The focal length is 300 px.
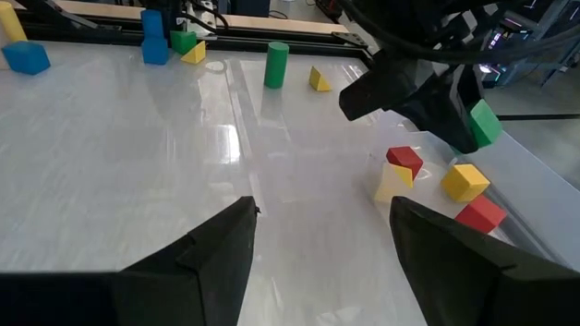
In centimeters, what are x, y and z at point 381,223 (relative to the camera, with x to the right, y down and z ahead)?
(9.4, 6.2, 30.8)

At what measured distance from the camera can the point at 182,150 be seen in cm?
33.8

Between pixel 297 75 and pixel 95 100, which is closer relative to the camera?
pixel 95 100

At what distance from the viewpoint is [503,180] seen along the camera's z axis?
327mm

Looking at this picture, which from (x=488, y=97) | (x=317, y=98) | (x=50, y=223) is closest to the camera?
(x=50, y=223)

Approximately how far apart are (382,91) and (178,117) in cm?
27.6

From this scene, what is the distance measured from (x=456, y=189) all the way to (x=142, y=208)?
0.330m

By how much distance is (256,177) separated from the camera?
0.326m

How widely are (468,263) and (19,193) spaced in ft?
1.126

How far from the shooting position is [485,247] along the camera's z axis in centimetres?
6.7

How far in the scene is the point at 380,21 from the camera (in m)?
0.219

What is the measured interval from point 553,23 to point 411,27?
10.728 ft

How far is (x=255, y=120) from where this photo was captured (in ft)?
1.319

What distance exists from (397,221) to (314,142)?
292mm

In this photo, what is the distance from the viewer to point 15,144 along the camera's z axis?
12.03 inches

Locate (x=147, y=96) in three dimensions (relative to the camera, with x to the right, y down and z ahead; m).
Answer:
(-0.191, -0.089, 0.402)

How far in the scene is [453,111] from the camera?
0.725ft

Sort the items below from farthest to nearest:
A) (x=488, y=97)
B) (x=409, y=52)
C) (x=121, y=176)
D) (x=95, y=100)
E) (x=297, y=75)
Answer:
1. (x=488, y=97)
2. (x=297, y=75)
3. (x=95, y=100)
4. (x=121, y=176)
5. (x=409, y=52)

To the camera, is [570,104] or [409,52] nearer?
[409,52]

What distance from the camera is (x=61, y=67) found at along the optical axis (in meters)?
0.417

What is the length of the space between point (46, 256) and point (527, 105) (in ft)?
11.039

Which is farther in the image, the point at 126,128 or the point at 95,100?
the point at 95,100

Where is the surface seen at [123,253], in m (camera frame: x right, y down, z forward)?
(-0.135, 0.073, 0.242)
